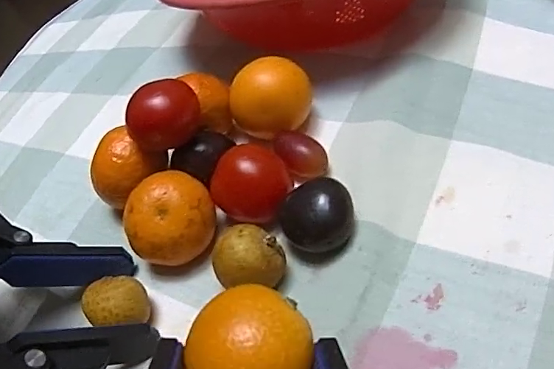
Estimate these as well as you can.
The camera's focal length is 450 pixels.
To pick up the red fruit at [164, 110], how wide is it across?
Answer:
about 3.1 centimeters
